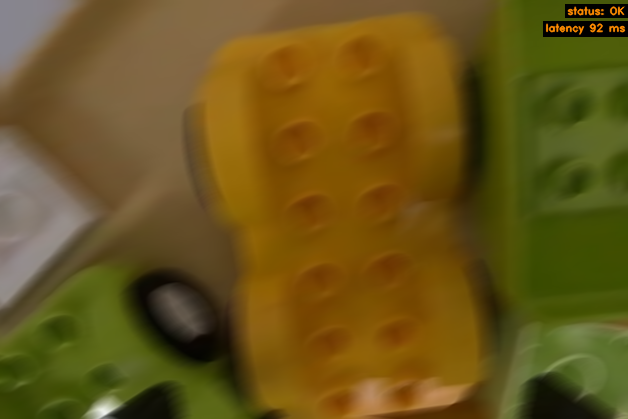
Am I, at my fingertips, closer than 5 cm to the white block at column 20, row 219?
nope
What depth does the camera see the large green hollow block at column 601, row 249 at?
approximately 10.0 cm
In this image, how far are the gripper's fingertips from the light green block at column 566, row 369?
approximately 6.2 cm
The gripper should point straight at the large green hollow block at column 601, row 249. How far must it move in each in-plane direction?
5.6 cm right; 2.7 cm up
